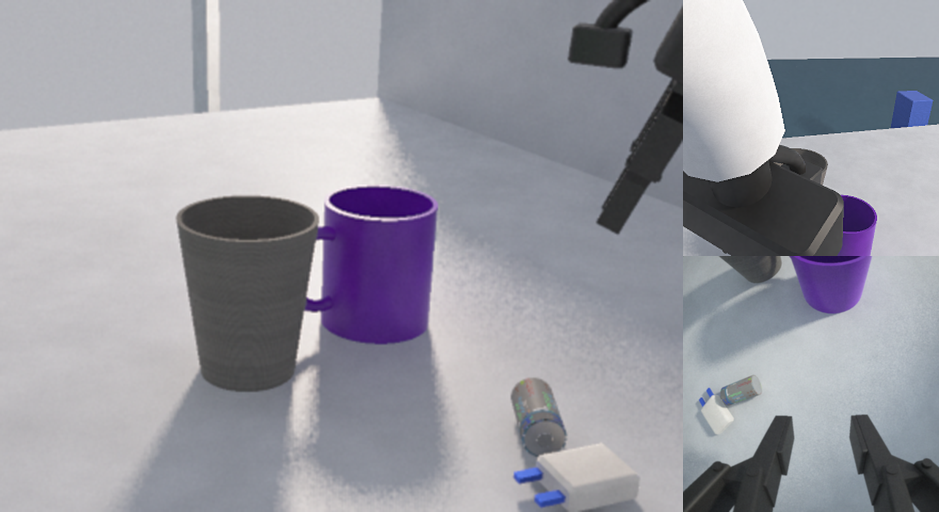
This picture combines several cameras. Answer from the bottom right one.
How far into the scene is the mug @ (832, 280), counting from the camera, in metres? Close to 0.133 metres.
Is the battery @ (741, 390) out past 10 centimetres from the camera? yes
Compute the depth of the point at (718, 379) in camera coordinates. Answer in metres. I'd estimate 0.225 metres.
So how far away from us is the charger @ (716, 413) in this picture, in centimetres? Roughly 20.6 centimetres.
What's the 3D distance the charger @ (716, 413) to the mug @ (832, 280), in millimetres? About 211 millimetres, straight-line.
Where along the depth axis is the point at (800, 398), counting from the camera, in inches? Somewhere near 8.2 inches.
